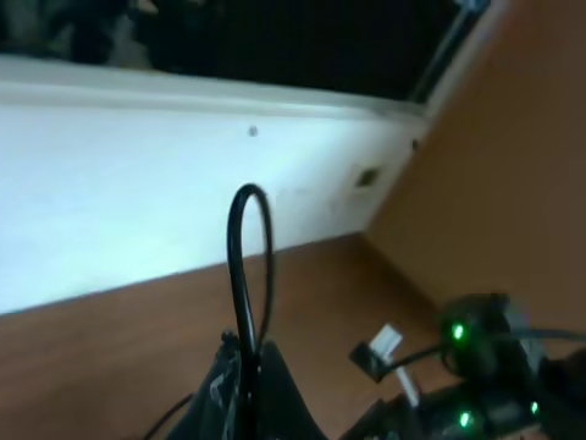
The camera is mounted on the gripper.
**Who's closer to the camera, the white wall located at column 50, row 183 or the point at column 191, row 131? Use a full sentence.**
Between the point at column 191, row 131 and the white wall located at column 50, row 183, the nearer to the camera turns out to be the white wall located at column 50, row 183.

